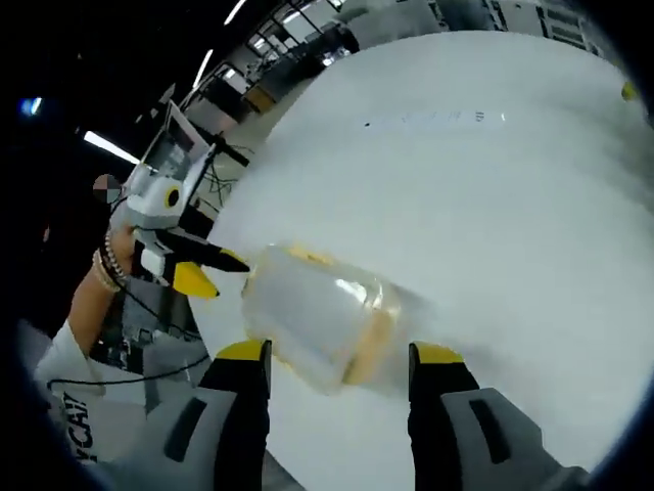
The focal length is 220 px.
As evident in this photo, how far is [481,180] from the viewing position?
7.99 inches

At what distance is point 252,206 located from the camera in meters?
0.52

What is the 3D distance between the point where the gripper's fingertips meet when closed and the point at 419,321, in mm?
99

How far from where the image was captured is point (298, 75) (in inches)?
154.02

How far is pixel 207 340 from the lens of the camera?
424 mm

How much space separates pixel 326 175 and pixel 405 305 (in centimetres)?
26.7

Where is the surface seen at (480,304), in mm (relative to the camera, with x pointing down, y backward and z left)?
(51, -164, -135)

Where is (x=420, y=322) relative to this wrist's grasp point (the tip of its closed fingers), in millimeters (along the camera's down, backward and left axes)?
(17, -66, -72)

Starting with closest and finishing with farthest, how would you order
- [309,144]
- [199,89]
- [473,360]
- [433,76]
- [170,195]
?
[473,360]
[170,195]
[433,76]
[309,144]
[199,89]

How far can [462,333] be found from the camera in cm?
16.5

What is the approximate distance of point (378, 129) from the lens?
0.34 m

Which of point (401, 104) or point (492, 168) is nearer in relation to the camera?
point (492, 168)

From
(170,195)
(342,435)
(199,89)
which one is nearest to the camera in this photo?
(342,435)

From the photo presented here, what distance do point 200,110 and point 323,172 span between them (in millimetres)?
6111

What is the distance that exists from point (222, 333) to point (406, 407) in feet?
1.27

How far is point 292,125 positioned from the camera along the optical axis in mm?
604

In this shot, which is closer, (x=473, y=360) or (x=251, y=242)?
(x=473, y=360)

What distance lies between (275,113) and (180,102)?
3.12 metres

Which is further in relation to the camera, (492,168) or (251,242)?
(251,242)

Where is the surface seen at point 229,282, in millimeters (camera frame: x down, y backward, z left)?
(77, -444, 240)

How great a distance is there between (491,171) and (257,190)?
525 millimetres

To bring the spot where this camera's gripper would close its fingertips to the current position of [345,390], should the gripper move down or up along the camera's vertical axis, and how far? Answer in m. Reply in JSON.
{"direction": "down", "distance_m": 0.103}

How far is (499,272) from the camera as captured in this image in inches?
6.41

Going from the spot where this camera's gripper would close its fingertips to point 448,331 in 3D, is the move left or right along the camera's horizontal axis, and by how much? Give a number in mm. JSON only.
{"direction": "right", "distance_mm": 94}

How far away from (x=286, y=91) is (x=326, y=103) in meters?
4.91

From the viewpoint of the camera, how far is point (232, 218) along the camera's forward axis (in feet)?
1.88

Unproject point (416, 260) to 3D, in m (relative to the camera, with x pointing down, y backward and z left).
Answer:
(0.012, -0.222, -0.087)
